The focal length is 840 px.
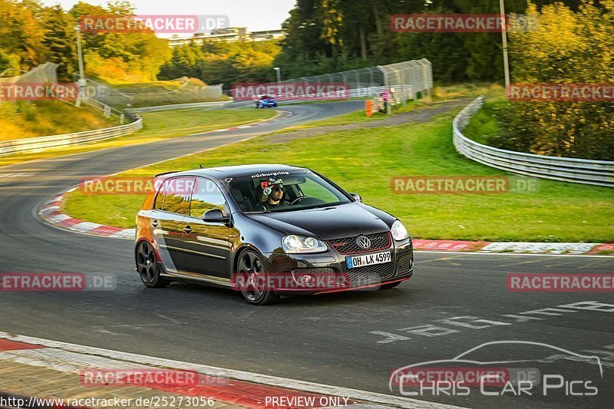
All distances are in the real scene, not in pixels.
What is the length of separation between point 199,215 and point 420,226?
23.9ft

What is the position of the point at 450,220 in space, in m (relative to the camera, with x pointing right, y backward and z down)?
(3.01, -17.64, 0.34)

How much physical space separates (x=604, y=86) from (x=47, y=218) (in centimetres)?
1919

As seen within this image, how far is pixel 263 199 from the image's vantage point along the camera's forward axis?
32.5ft

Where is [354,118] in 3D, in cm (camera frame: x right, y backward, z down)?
(272, -4838, -496)

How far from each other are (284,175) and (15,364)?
442cm

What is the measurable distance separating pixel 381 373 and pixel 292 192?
13.9 ft

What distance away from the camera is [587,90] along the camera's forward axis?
2958 cm

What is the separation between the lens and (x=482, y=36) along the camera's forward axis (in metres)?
76.1

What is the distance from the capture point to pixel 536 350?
6.62 m

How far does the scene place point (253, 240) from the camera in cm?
923

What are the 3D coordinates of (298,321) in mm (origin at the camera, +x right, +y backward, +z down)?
(-80, -8359, 1170)

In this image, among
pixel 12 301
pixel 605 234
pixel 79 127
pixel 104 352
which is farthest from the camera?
pixel 79 127

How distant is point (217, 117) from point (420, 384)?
6157 centimetres

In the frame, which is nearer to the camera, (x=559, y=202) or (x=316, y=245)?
(x=316, y=245)

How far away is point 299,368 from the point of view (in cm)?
652

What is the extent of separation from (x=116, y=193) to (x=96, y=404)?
21.8 m

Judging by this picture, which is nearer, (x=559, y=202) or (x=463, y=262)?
(x=463, y=262)

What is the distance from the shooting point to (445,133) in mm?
39750

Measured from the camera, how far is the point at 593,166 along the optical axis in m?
25.4

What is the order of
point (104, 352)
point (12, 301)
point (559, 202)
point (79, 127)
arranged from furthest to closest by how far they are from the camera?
point (79, 127) → point (559, 202) → point (12, 301) → point (104, 352)

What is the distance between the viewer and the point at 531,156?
28203mm

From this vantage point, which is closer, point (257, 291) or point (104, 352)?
point (104, 352)
